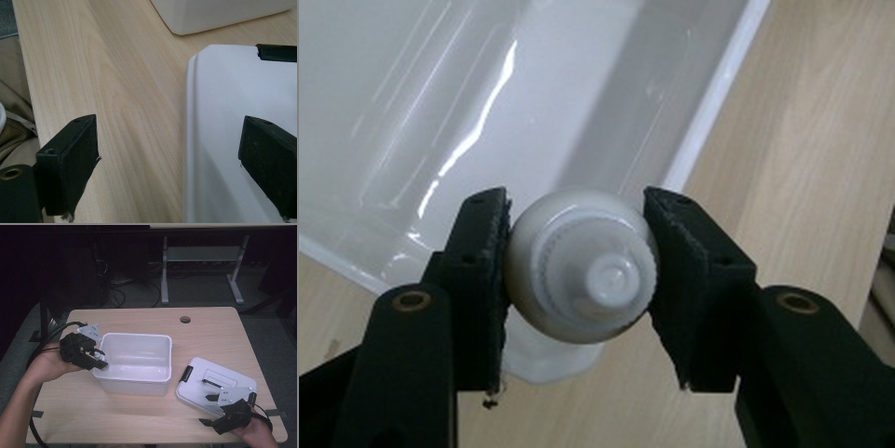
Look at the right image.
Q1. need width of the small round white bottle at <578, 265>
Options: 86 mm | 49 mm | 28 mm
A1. 28 mm

